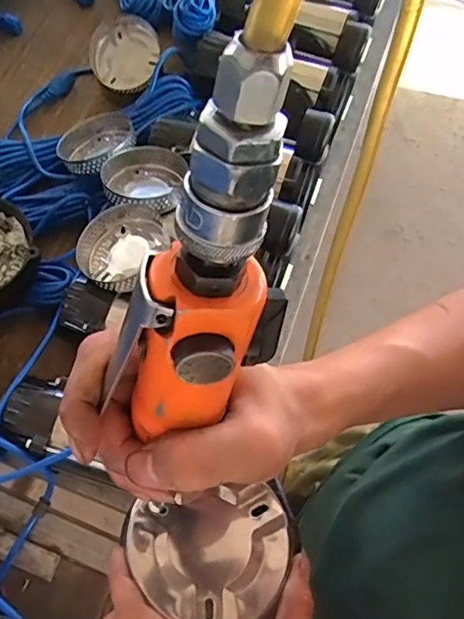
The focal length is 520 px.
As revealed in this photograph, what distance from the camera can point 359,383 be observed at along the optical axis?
0.277 m

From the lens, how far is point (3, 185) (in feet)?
2.296

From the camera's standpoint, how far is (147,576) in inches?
11.95

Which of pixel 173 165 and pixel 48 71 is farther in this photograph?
pixel 48 71

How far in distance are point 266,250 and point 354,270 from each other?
4.195ft

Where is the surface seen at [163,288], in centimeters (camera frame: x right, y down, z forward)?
(-2.0, -0.6, 14.9)

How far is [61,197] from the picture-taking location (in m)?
0.695

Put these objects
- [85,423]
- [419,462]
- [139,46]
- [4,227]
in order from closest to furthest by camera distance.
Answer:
[85,423] < [419,462] < [4,227] < [139,46]

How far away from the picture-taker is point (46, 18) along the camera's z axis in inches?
36.57

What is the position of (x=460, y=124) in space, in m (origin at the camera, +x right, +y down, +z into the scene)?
(0.913, -0.743, 2.226)

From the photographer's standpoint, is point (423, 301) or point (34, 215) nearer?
point (34, 215)

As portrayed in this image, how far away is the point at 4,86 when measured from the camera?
841mm

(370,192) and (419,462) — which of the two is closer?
(419,462)

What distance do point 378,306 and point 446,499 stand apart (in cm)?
144.2

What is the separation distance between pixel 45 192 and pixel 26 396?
0.305m

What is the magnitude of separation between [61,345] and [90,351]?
43.2 cm

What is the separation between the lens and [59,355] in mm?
606

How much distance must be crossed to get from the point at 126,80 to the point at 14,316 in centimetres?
42.9

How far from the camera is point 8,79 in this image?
2.768ft

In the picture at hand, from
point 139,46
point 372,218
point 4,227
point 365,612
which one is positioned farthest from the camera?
point 372,218

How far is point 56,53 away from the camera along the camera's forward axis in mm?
857

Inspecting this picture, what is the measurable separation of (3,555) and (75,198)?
0.451 metres

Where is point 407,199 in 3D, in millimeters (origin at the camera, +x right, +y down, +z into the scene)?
(622, -390, 1941)
